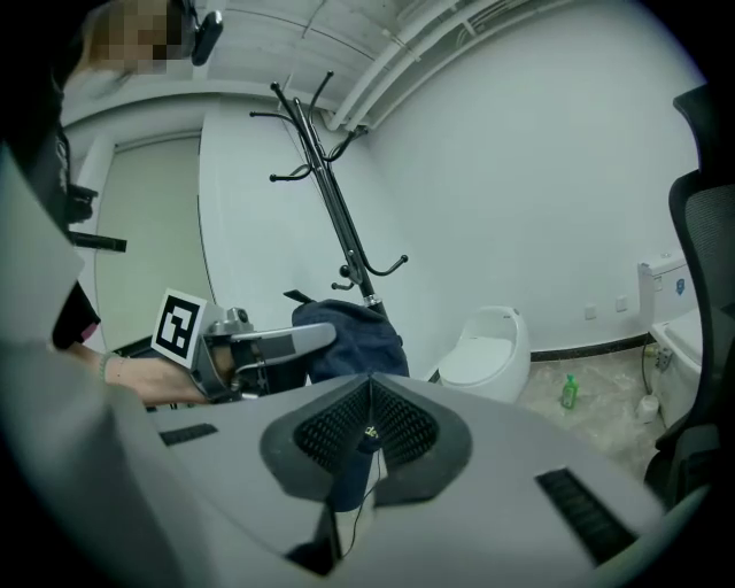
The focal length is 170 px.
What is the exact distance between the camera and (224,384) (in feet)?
0.366

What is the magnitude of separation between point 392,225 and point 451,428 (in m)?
1.602

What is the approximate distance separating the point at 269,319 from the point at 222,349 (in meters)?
0.759

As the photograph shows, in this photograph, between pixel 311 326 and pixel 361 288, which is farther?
pixel 361 288

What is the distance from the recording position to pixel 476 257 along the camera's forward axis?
4.097 ft

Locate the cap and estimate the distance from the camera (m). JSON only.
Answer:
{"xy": [350, 339], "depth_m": 0.180}

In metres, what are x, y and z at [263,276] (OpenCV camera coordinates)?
(-0.535, -0.080, 0.809)

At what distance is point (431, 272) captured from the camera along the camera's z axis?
62.11 inches

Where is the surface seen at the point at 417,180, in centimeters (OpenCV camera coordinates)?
(44.1, -100.0, 138.0)

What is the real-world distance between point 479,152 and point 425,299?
1.297 meters

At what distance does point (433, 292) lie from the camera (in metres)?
1.616

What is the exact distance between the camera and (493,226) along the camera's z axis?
1.083 metres

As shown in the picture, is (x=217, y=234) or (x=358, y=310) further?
(x=217, y=234)

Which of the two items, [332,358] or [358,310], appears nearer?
[332,358]

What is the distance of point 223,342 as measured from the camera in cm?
12.7

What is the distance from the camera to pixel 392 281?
4.407 ft

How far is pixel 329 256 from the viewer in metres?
1.058

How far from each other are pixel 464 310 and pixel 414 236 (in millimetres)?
836
